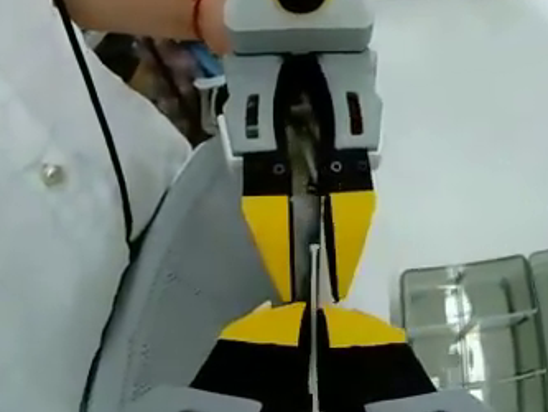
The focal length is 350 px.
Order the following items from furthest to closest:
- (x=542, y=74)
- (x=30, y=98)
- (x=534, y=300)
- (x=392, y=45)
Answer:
(x=392, y=45)
(x=542, y=74)
(x=534, y=300)
(x=30, y=98)

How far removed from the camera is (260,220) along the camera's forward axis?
0.15 m

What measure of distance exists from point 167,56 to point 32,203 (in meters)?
0.90

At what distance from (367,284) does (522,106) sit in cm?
32.6

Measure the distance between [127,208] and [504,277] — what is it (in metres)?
0.33

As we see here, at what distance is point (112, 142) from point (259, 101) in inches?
4.10

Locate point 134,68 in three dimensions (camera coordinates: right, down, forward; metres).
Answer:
(-0.675, -0.615, 1.453)

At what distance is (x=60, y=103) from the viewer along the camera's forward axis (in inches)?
6.81

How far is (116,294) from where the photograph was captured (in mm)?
227

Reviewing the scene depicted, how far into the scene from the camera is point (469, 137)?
0.38 m

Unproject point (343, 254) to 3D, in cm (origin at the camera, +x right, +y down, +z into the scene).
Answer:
(3.0, 2.2, 15.3)

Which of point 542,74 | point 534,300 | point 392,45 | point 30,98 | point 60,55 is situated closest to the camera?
point 30,98

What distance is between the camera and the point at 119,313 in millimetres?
231

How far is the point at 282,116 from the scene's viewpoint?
174 millimetres

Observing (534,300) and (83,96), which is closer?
(83,96)

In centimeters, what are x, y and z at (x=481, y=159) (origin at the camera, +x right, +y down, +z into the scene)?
(24.5, -4.9, 35.9)

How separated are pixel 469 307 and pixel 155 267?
27.5cm

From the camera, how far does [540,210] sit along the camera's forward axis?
29.9 centimetres

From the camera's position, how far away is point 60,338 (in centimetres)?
16.8

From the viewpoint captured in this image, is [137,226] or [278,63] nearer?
[278,63]

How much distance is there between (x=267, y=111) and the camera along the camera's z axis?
0.17 metres

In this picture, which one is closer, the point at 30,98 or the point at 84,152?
the point at 30,98

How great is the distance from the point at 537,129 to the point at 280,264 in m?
0.41
